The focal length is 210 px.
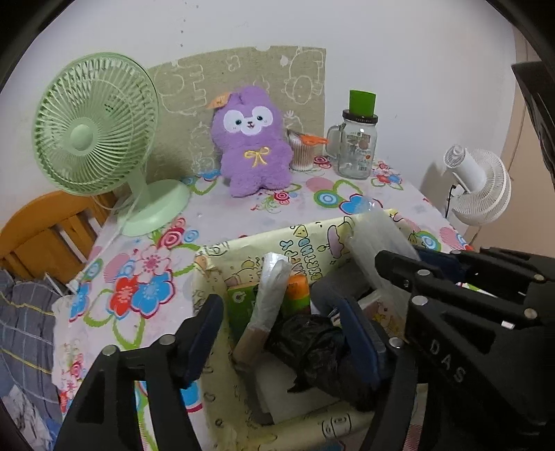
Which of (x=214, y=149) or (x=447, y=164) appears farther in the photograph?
(x=447, y=164)

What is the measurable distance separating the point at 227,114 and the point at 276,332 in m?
0.363

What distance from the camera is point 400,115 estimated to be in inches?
17.99

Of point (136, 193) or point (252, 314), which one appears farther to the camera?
point (136, 193)

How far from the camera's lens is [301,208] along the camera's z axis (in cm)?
35.3

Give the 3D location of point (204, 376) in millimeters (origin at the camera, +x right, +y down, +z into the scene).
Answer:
(-42, 75, 97)

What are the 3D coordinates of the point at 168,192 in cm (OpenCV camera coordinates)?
(-22.5, -10.0, 37.9)

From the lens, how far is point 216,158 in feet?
1.488

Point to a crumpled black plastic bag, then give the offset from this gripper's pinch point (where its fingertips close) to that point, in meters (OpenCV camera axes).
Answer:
(312, 350), offset (0.021, 0.035, -0.007)

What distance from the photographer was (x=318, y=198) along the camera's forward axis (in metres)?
0.371

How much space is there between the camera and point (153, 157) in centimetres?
40.3

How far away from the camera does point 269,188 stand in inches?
15.46

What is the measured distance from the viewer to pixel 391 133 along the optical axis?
0.495 m

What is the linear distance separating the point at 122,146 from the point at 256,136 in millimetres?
222

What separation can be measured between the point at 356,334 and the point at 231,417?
86 millimetres

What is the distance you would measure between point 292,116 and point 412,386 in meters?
0.504

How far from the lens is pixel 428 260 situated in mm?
111

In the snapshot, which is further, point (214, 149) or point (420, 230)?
point (214, 149)
